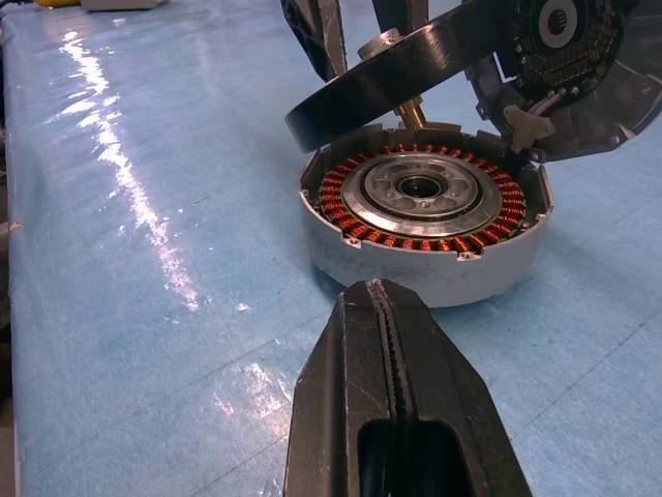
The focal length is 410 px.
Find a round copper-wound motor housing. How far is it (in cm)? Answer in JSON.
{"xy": [451, 266], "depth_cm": 12.8}
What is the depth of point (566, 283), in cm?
15.9
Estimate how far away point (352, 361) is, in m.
0.067
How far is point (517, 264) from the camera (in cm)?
13.7
